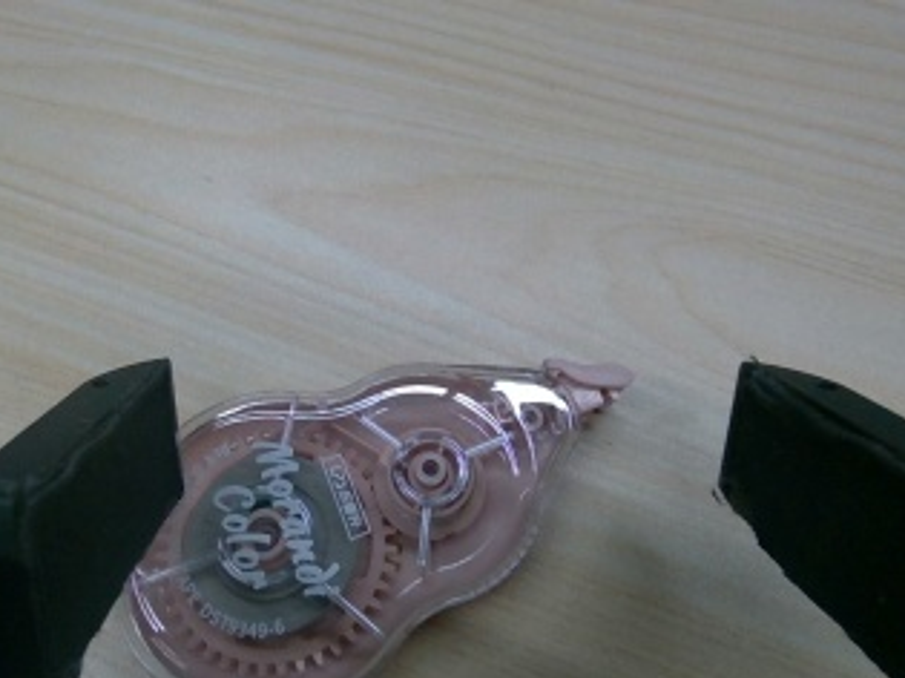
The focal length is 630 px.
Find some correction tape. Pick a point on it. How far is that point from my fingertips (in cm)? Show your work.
Where the fingertips would meet: at (441, 380), depth ~ 11.2 cm
Correction tape: at (354, 521), depth ~ 10.8 cm
Ahead = object depth - fingertip depth = 10.8 - 11.2 = -0.4 cm
Right of the fingertips ~ -1.5 cm
Down from the fingertips ~ 2.4 cm
Straight-line distance = sqrt(ahead**2 + right**2 + down**2) = sqrt((-0.4)**2 + (-1.5)**2 + 2.4**2) = 2.9 cm
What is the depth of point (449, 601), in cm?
10.6
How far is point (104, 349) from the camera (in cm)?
13.0
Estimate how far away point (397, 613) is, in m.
0.104
